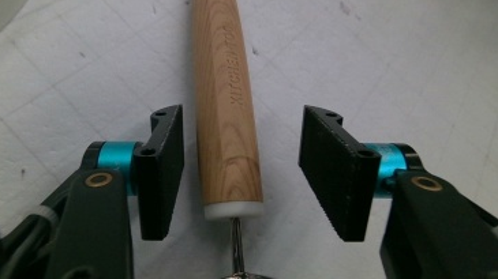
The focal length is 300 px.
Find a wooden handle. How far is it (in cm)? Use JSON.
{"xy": [225, 115], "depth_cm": 10.1}
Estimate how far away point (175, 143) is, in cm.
8.2
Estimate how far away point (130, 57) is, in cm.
12.1
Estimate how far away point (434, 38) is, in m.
0.19
